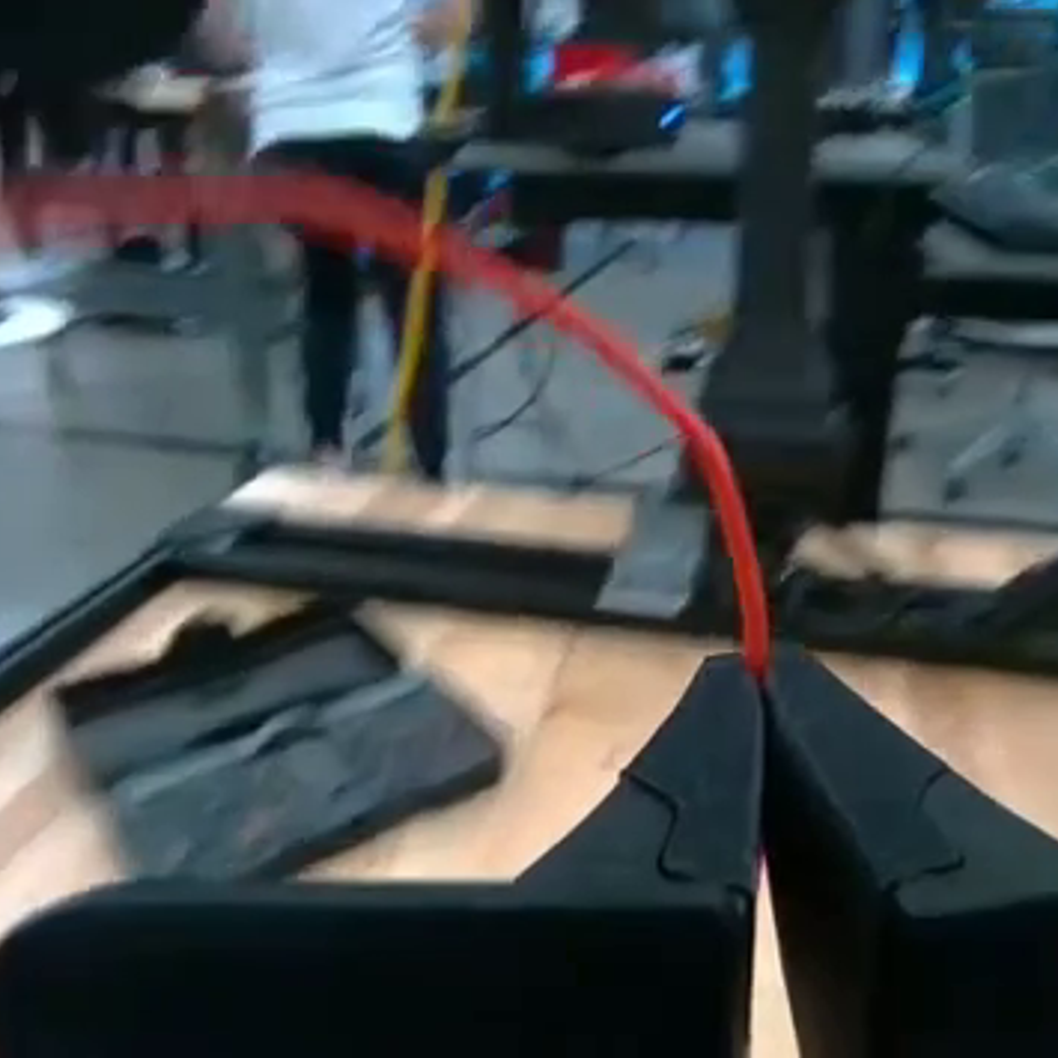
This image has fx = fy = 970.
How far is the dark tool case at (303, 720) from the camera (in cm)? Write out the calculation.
True span ≈ 14.5 cm
Edge pixels: (106, 807), (412, 673)
Span in pixels = √((412 - 106)² + (807 - 673)²) = 334 px
Distance = focal length × true span / span in pixels = 970 × 14.5 / 334 = 42.1 cm
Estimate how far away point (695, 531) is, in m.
0.640
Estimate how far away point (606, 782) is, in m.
0.456
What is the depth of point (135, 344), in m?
3.748
